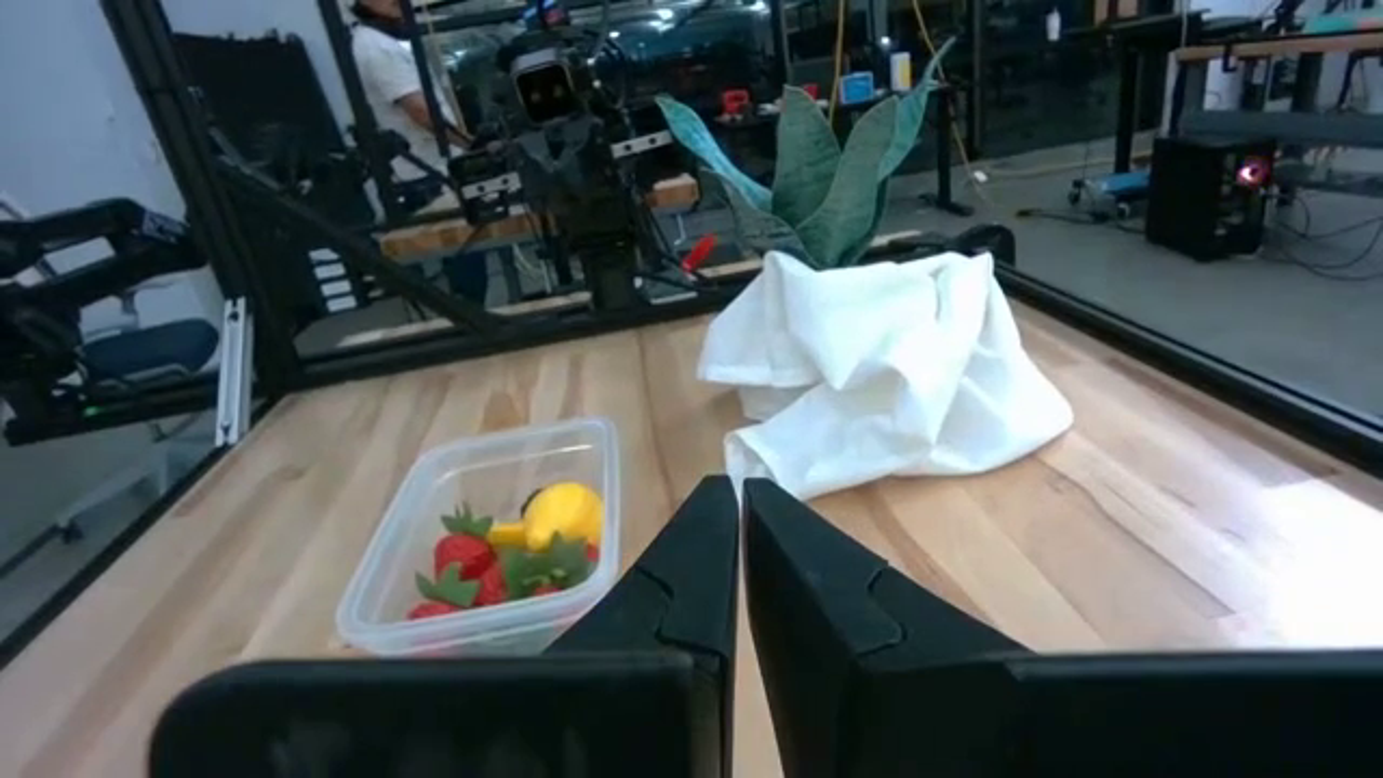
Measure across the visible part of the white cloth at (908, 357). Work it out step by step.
Physical size ≈ 17.7 cm
Edge pixels: (733, 384), (1019, 341)
Size in the image = √((1019 − 733)² + (384 − 341)²) = 289 px
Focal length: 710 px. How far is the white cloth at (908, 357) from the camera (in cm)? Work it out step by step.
Depth = focal length × physical size ÷ size in the image = 710 × 17.7 ÷ 289 = 43.5 cm
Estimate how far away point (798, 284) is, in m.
0.419
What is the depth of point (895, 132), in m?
0.399
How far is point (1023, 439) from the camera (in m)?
0.404
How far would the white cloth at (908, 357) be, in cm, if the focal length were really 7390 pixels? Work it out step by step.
Depth = focal length × physical size ÷ size in the image = 7390 × 17.7 ÷ 289 = 452.6 cm
